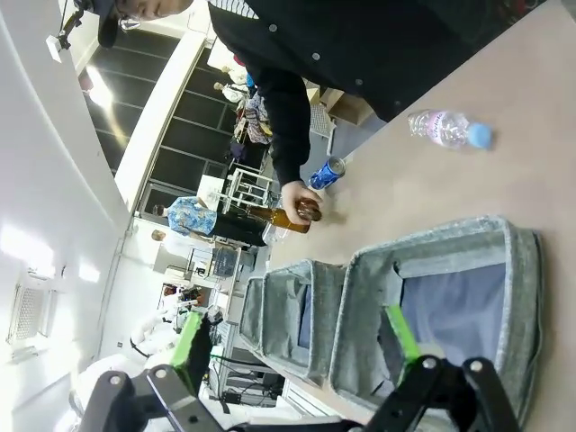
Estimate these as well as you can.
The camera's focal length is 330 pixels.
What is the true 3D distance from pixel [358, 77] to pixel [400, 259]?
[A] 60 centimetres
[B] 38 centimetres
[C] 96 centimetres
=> B
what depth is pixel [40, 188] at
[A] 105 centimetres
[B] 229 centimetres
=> B
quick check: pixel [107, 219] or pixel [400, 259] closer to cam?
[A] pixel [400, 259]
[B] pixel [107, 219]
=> A
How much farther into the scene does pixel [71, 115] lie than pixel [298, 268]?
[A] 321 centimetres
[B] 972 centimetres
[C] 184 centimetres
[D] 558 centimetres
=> C
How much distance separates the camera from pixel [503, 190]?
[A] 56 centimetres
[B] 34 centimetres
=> B
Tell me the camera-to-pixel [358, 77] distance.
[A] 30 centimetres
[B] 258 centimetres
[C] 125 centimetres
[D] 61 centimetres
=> D
